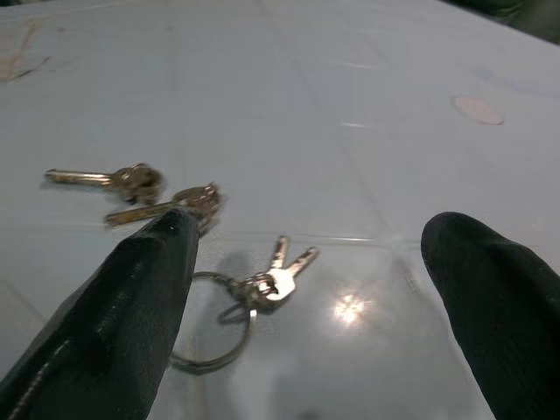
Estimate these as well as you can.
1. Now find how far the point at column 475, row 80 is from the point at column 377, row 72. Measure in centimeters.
12.0 centimeters.
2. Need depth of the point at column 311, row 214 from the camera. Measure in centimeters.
18.7 centimeters.
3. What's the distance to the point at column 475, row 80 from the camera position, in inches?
14.9 inches.
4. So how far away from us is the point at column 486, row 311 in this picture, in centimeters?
7.5 centimeters.
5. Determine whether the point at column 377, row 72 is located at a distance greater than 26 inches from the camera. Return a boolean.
False
